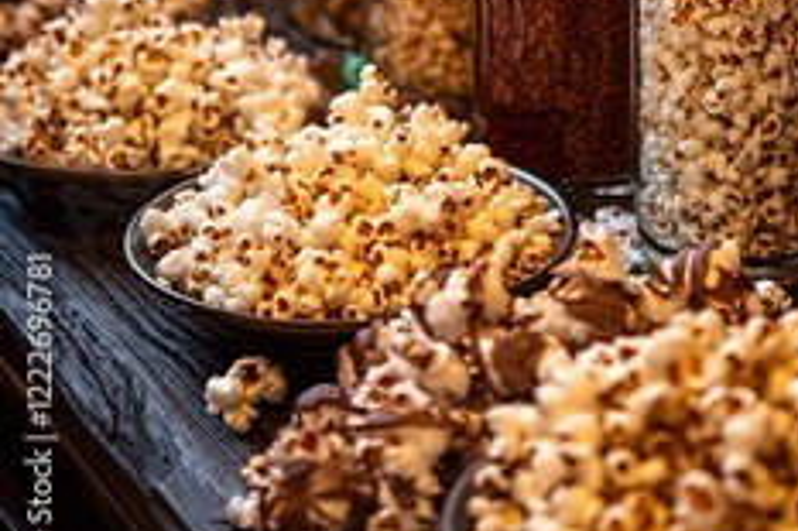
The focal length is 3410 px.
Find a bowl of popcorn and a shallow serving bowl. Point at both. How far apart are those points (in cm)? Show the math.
Bowl of popcorn: at (344, 220), depth: about 128.7 cm
Shallow serving bowl: at (306, 327), depth: about 125.2 cm
Difference across the image: about 3.6 cm
Depth difference = 128.7 - 125.2 = 3.5 cm
Total distance = sqrt(difference across the image^2 + depth difference^2) = sqrt(3.6^2 + 3.5^2) = 5.0 cm
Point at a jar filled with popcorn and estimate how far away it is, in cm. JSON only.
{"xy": [734, 18], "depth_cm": 126.0}
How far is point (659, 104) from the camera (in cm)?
129.3
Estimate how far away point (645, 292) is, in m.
1.180
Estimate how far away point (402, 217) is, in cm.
128.0
